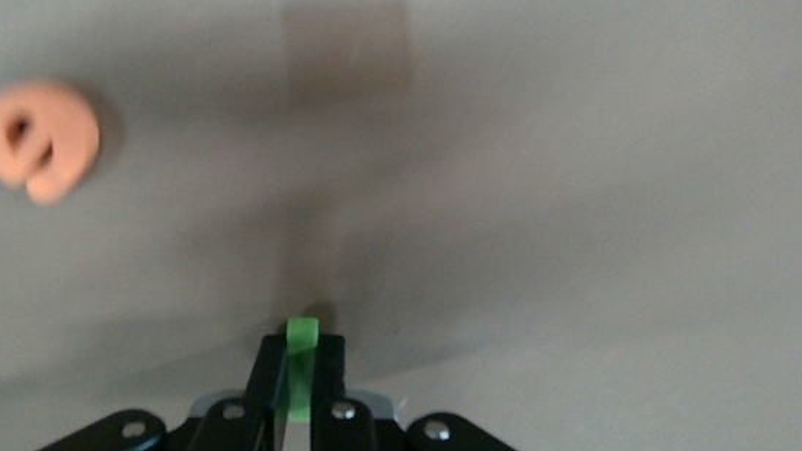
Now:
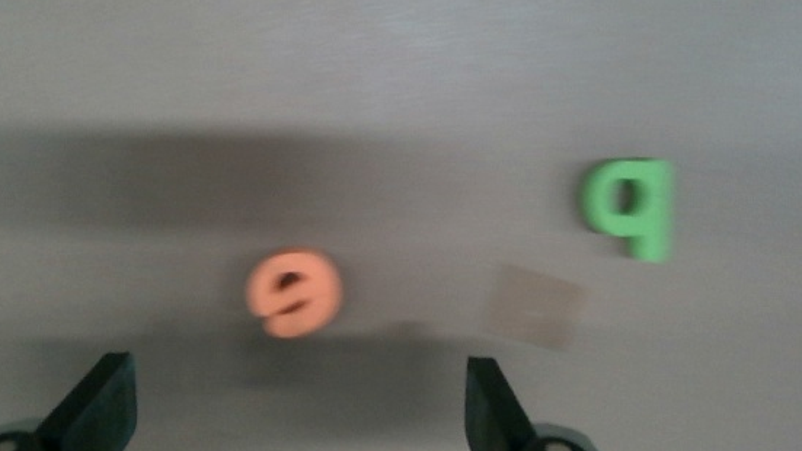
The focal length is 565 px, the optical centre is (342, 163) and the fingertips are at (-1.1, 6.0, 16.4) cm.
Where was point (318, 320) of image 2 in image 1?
[78, 164]
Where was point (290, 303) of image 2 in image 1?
[36, 151]
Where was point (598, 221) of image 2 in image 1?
out of view
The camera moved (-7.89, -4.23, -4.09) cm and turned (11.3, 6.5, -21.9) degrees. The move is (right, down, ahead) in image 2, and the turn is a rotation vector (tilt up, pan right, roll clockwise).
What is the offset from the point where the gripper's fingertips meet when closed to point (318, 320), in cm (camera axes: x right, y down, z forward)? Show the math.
Same point in image 1: (78, 164)
Lens distortion: small
With the camera's turn undone = (78, 164) rotated by (-11.3, -6.5, 21.9) degrees = (-5, 159)
Shift in x = -5 - 318 = -323 px
Pixels from centre = -5 - 342 = -347 px
Depth = (focal length × move right - pixels from centre × move ahead) / shift = (565 × (-7.89) - (-347) × (-4.09)) / (-323) = (-4457.85 - 1419.23) / (-323) = -5877.08 / (-323) = 18.2 cm
Right of the camera = (x - centre x) × depth / focal length = (318 - 342) × 18.2 / 565 = -0.8 cm
Down from the camera = (y - centre y) × depth / focal length = (320 - 163) × 18.2 / 565 = 5.1 cm
From the fingertips = (right, down, depth) - fingertips = (-0.8, 5.1, 18.2) - (-1.1, 6.0, 16.4) = (0.3, -0.9, 1.8) cm
Between the fingers? no
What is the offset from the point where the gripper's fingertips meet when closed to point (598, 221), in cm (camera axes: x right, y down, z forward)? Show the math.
Same point in image 1: out of view, so can't triangulate
Depth ≈ 17.4 cm
Right of the camera = (x - centre x) × depth / focal length = (598 - 342) × 17.4 / 565 = 7.9 cm
Down from the camera = (y - centre y) × depth / focal length = (221 - 163) × 17.4 / 565 = 1.8 cm
From the fingertips = (right, down, depth) - fingertips = (7.9, 1.8, 17.4) - (-1.1, 6.0, 16.4) = (9.0, -4.2, 1.0) cm
Between the fingers? no
